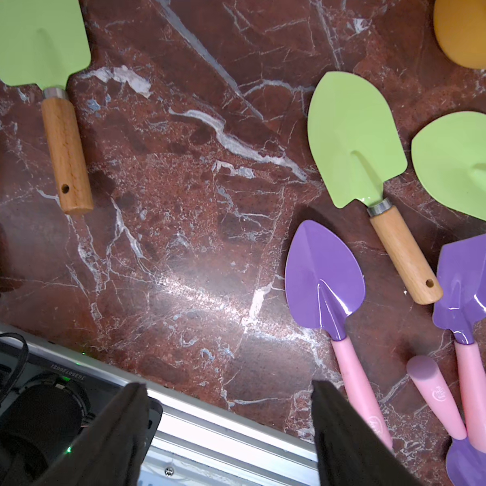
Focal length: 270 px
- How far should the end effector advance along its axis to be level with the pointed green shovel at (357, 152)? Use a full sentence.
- Along the gripper's pointing direction, the pointed green shovel at (357, 152) lies ahead of the fingertips by 17.3 cm.
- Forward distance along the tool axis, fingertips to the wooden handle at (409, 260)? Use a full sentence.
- Projected onto the approach axis, the distance from the fingertips to the wooden handle at (409, 260) comes to 12.9 cm.
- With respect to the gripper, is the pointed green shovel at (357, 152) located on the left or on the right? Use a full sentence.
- To reach the pointed green shovel at (357, 152), the hand has to go right.
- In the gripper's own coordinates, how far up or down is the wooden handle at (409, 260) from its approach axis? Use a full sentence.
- The TCP, moving up or down in the gripper's own frame to center on the wooden handle at (409, 260), needs to go 2.5 cm down.
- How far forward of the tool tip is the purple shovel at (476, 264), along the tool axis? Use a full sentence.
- For the fingertips to be even with the purple shovel at (476, 264), the arm must advance 13.9 cm.
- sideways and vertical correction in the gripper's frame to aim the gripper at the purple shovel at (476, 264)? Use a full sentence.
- The in-plane displacement from the gripper axis to the purple shovel at (476, 264) amounts to 21.6 cm right and 3.5 cm down.
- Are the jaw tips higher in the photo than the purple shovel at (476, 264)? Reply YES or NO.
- NO.
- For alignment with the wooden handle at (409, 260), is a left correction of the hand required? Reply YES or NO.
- NO
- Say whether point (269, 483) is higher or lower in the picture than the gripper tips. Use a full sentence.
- Point (269, 483) is lower in the picture.
